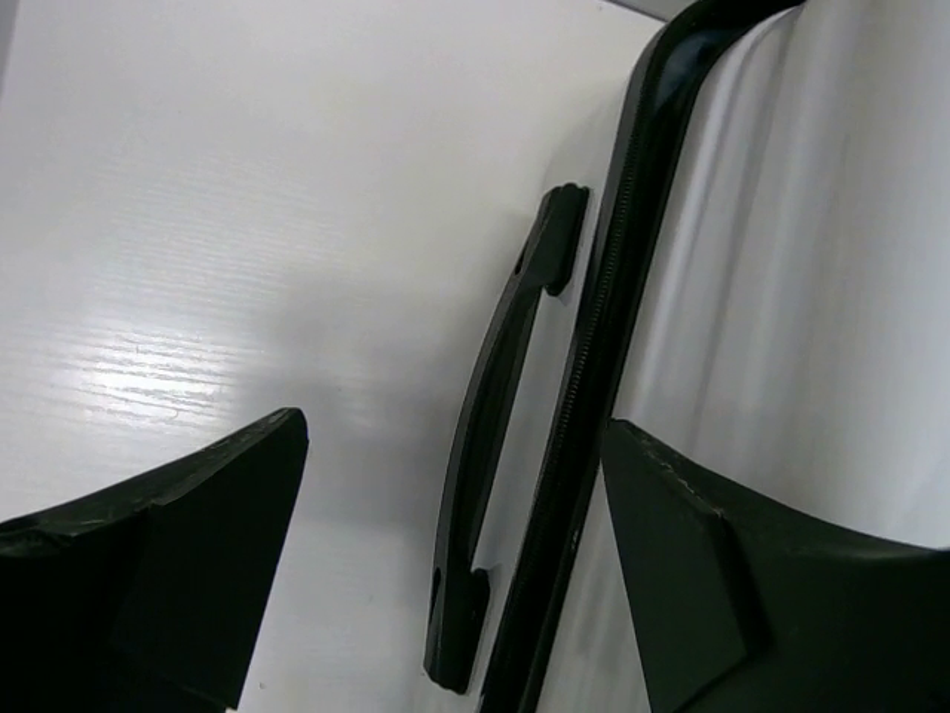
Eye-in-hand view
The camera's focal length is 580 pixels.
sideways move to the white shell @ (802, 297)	Right by 75 mm.
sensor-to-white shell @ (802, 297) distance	118 mm.
